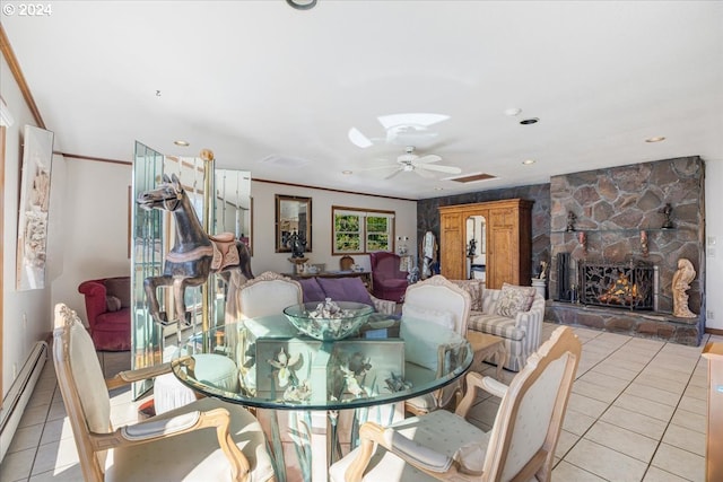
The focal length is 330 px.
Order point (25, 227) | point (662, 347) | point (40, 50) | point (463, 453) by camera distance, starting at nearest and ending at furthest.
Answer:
1. point (463, 453)
2. point (40, 50)
3. point (25, 227)
4. point (662, 347)

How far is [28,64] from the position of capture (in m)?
2.11

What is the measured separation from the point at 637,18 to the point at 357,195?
5876 mm

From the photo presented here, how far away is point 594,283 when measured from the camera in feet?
17.3

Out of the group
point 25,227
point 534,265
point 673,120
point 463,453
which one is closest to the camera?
point 463,453

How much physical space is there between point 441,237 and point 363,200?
1.96 meters

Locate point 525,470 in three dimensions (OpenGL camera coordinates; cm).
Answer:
(58, -81, -118)

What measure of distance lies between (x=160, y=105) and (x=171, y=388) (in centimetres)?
217

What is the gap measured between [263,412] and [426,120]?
8.58 feet

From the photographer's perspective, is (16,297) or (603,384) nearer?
(16,297)

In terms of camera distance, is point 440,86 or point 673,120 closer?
point 440,86

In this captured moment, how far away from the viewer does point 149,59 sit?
2012 mm

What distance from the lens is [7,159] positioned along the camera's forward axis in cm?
230

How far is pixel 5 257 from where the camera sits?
7.41 ft

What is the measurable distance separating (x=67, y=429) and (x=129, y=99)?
2.46 m

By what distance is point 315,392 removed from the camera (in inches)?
61.3

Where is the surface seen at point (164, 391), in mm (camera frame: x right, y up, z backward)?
(-1380, -1052, -2330)

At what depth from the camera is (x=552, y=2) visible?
1.54 meters

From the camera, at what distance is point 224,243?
8.22ft

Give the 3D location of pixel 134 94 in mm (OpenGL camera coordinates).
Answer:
(-1694, 1098, -2490)

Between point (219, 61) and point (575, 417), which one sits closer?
point (219, 61)

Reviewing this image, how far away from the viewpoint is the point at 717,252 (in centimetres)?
475

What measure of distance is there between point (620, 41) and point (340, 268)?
5765 millimetres
